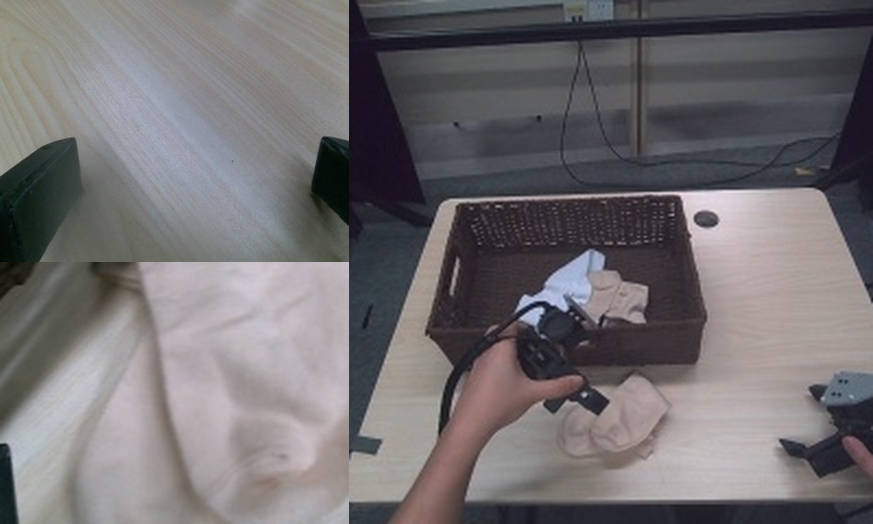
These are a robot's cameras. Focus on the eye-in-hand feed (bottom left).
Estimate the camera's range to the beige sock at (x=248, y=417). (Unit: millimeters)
The beige sock at (x=248, y=417) sits about 199 millimeters away.
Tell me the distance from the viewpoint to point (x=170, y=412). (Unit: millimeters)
About 189 millimeters.
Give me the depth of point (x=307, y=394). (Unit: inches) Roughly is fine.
The depth is 8 inches.
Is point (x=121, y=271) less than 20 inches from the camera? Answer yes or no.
Yes
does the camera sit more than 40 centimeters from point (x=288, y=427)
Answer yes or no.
No
